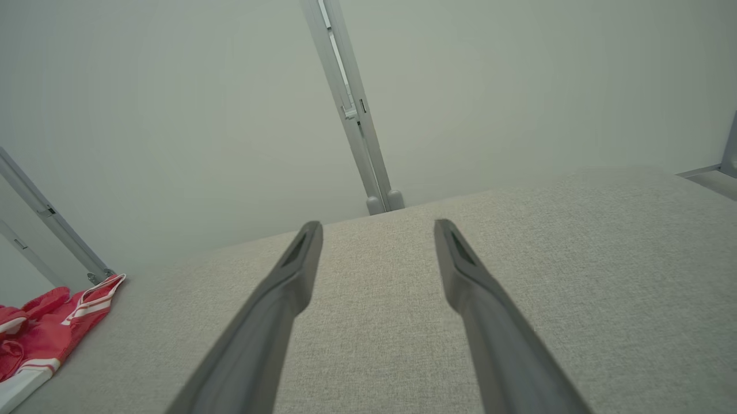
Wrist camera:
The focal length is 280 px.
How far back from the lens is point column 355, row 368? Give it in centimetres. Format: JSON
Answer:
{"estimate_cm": 24.0}
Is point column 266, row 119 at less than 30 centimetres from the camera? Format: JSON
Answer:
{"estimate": false}
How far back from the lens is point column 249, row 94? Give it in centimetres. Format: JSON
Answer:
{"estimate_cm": 65.1}
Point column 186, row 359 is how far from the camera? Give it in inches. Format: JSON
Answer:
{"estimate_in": 11.9}
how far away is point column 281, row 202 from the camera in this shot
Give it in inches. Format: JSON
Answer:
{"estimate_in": 31.3}
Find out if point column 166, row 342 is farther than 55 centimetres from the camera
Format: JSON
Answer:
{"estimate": false}
